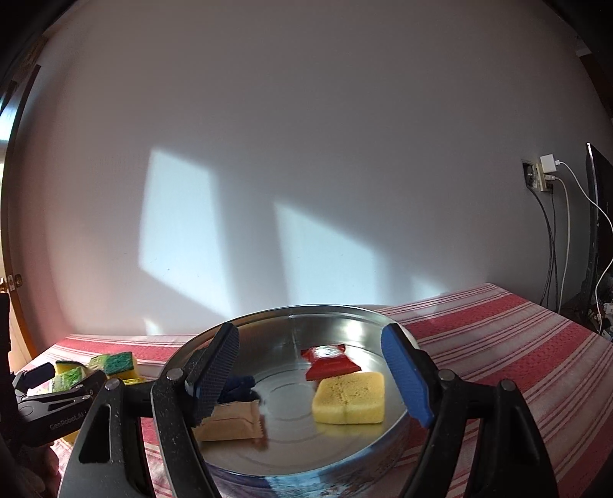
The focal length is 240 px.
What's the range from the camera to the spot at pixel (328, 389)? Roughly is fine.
0.21 metres from the camera.
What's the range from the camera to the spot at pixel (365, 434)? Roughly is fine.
0.17 metres from the camera.
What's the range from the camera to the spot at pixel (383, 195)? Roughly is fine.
0.41 metres from the camera.
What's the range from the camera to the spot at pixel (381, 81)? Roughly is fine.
0.36 metres from the camera.
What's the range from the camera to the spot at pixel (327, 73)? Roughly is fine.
0.35 metres from the camera.
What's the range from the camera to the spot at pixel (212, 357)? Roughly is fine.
0.08 metres from the camera.
